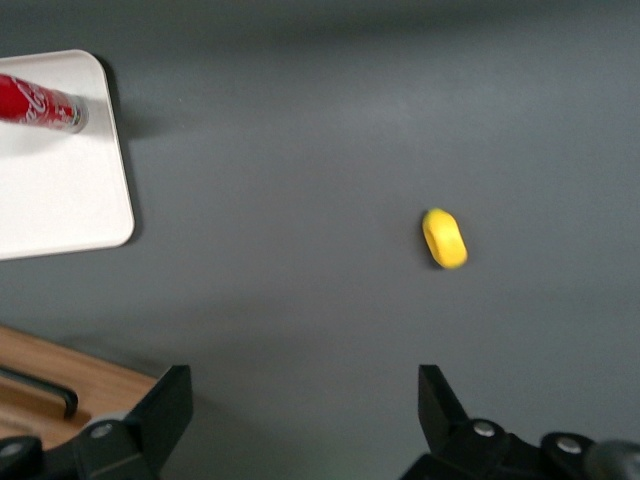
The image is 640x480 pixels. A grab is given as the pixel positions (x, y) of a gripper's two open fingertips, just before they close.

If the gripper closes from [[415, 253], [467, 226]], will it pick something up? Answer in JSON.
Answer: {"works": true}

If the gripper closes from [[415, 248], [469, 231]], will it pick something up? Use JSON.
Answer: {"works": true}

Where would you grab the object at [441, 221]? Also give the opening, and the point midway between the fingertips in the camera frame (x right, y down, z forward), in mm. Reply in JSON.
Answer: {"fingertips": [[421, 246], [461, 230]], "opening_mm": 61, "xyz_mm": [164, -3, 543]}

